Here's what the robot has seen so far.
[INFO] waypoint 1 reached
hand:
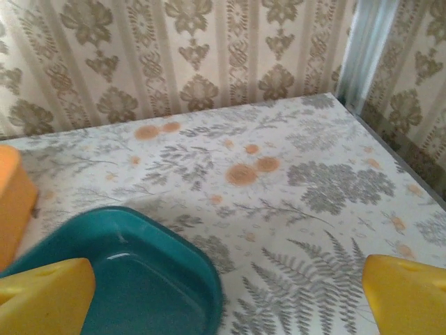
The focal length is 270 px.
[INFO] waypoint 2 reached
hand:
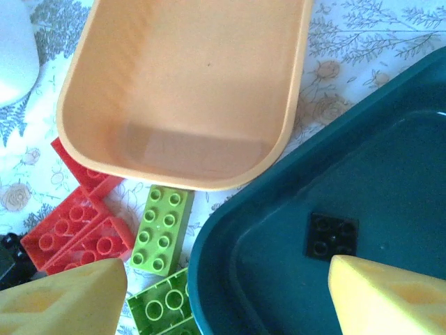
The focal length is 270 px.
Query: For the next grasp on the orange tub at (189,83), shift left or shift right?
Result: left
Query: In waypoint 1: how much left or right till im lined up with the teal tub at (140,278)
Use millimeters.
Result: left by 83
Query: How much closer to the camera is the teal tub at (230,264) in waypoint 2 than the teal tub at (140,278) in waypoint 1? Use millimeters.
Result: 64
